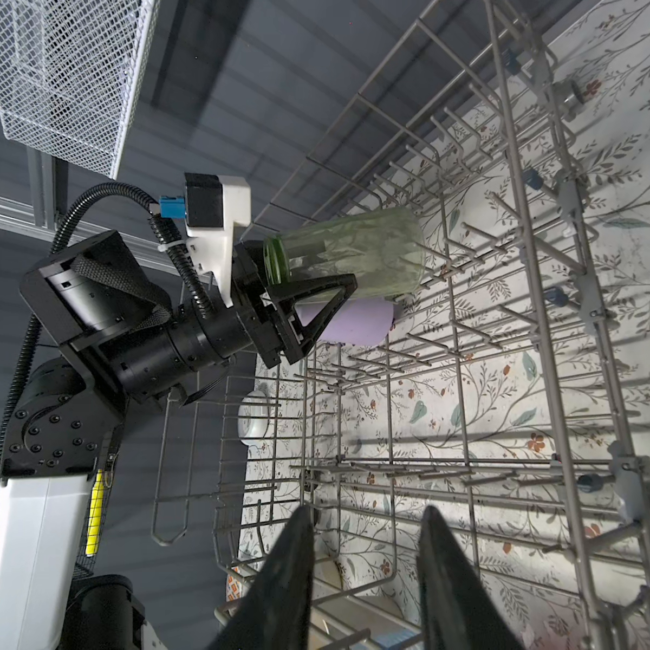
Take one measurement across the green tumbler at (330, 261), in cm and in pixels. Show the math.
Actual size ≈ 13.8 cm
Edges: (268, 272), (421, 247)
Size in the image = √((421 − 268)² + (272 − 247)²) = 155 px
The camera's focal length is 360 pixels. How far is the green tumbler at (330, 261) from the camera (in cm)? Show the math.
Depth = focal length × actual size / size in the image = 360 × 13.8 / 155 = 32.1 cm
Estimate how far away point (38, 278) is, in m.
0.249
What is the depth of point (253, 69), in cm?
47.2
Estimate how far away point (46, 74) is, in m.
0.352
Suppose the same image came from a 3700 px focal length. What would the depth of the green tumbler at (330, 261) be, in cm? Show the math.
Depth = focal length × actual size / size in the image = 3700 × 13.8 / 155 = 329.4 cm
